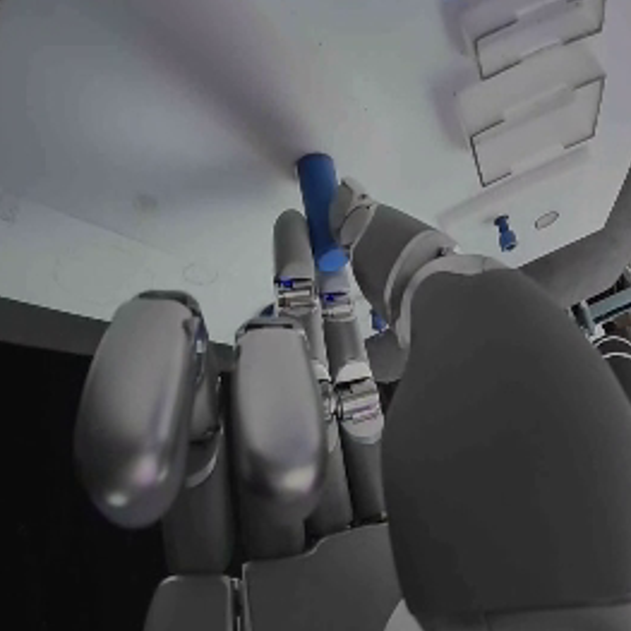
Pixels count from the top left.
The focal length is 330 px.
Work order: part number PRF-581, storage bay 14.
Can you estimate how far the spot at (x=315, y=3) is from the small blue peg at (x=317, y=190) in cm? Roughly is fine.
6
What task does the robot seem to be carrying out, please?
The robot hand seems to be picking up or placing a blue cylindrical object.
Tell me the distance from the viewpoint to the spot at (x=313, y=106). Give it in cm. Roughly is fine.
12
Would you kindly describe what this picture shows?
A grey robotic hand pinches a blue cylinder at a white surface, with clear rectangular containers and another small blue object nearby.
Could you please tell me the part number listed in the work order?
The part number is PRF-581.
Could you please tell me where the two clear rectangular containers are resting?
On the white surface
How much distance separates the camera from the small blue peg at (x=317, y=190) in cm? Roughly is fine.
13
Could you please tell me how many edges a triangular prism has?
Nine edges
